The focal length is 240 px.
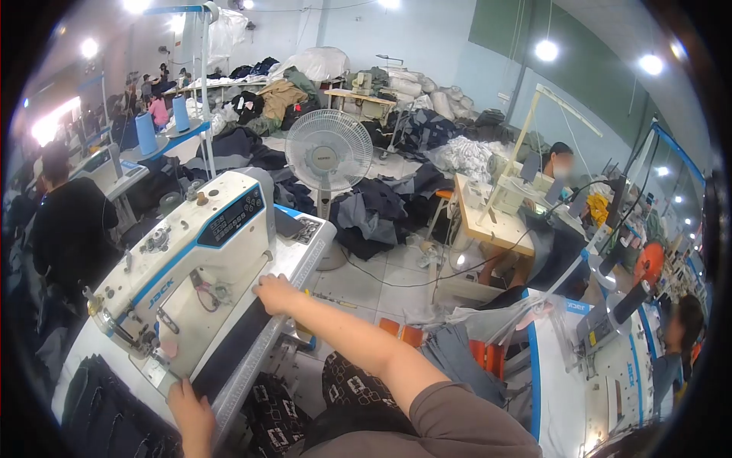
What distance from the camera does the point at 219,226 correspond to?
0.388 metres

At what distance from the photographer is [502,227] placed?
0.869 m

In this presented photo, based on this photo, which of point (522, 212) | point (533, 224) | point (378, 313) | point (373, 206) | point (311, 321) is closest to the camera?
point (311, 321)

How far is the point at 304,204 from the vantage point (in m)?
1.685

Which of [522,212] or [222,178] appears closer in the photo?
[222,178]

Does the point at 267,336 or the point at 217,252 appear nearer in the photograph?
the point at 217,252

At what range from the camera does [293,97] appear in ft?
8.958

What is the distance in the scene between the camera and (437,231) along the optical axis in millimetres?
1836

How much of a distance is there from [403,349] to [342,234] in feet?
3.742

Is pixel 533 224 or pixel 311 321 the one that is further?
pixel 533 224

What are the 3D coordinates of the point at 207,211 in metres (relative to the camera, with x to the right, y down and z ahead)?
(-0.287, -0.035, 0.368)

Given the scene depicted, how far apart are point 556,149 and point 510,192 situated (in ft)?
1.816

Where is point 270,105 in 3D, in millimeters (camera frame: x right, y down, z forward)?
(-1264, -1707, 2726)

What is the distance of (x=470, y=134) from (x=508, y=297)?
2.416m

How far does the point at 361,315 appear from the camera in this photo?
49.72 inches

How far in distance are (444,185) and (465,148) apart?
146.7 centimetres

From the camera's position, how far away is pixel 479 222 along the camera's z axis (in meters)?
0.861

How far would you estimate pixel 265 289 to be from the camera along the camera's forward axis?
451 millimetres

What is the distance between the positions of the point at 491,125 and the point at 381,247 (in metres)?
2.216

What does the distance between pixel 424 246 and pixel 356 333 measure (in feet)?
4.435

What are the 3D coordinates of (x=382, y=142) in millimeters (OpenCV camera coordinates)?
(236, -988, 2521)

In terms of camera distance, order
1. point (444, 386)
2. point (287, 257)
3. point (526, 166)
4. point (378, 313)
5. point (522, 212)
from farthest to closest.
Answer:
point (378, 313), point (522, 212), point (526, 166), point (287, 257), point (444, 386)

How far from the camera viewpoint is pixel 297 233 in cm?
67.2
